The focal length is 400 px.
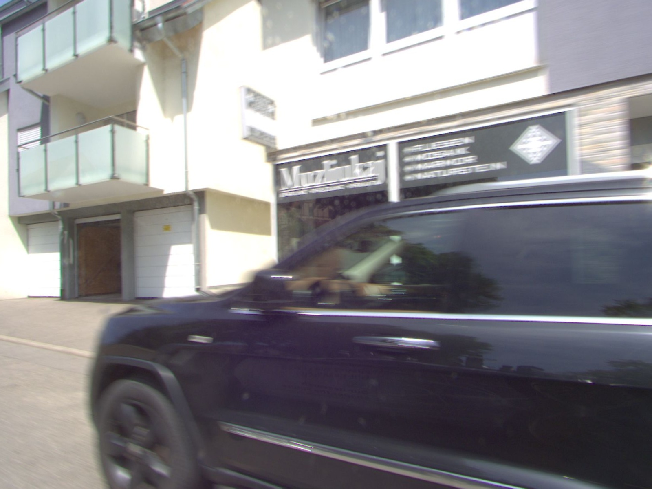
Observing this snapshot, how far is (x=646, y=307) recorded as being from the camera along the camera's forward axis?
253 centimetres

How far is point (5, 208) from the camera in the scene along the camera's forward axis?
12.0 meters

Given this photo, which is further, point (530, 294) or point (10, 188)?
point (10, 188)

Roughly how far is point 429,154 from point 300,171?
7.13 ft

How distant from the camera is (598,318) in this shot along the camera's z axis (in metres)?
2.65

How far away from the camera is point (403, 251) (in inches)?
125

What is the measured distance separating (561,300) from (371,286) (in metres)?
1.35

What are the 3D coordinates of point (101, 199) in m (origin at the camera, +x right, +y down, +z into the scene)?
(-5.98, -1.15, 10.35)

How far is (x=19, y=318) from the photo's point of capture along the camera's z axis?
826cm

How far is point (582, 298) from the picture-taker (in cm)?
265

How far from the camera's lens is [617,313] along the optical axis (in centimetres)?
261

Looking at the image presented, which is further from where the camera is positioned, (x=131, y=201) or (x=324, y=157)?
(x=131, y=201)

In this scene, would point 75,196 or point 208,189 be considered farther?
point 75,196

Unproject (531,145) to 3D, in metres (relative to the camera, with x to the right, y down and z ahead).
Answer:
(2.64, -1.23, 5.33)

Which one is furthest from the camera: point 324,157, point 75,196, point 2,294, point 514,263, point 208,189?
point 2,294

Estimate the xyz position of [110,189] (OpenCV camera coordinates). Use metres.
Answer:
(-5.07, -1.23, 9.17)

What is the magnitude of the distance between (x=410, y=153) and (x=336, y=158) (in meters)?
1.20

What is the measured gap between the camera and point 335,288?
2526mm

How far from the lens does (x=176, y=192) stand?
9.32 meters

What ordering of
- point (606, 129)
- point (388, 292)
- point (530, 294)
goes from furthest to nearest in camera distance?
point (606, 129)
point (388, 292)
point (530, 294)

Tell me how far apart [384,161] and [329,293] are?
13.9 ft

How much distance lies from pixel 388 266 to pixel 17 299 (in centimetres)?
1302

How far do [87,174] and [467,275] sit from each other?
362 inches
